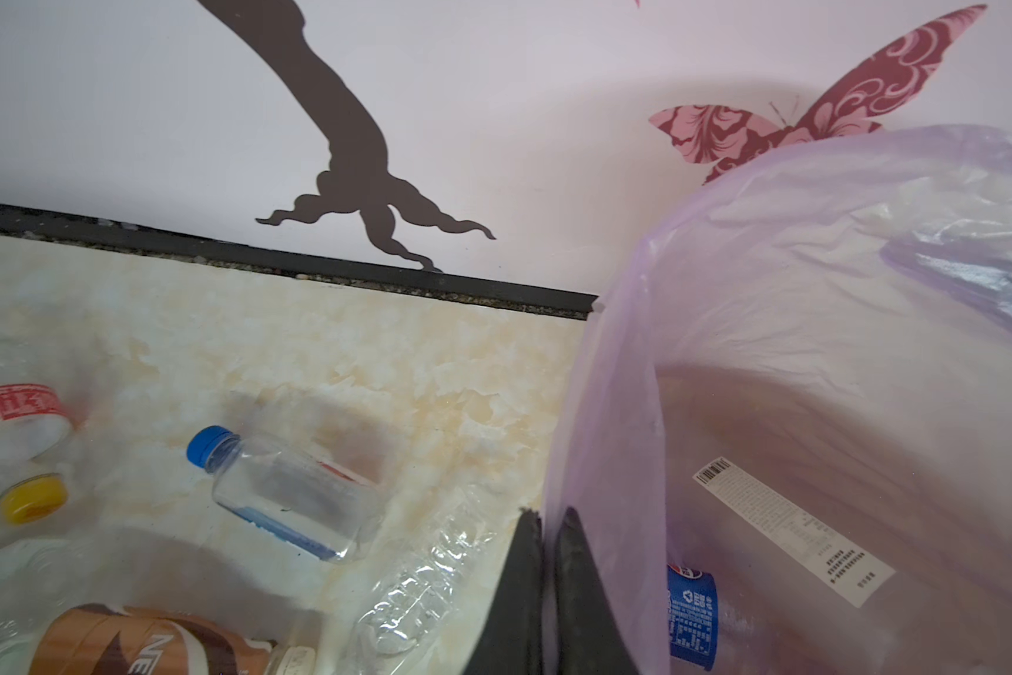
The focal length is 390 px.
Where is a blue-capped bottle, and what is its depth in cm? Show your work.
Position in the image: (284, 490)
Endpoints: (191, 440), (372, 534)
Size in pixels = √((372 - 191)² + (534 - 440)²) = 204 px
Physical size ≈ 16.0 cm
Distance from the camera = focal length × physical size / size in pixels = 390 × 16.0 / 204 = 30.6 cm
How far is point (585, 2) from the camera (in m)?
0.228
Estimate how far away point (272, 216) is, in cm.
41.4
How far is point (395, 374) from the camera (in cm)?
39.4
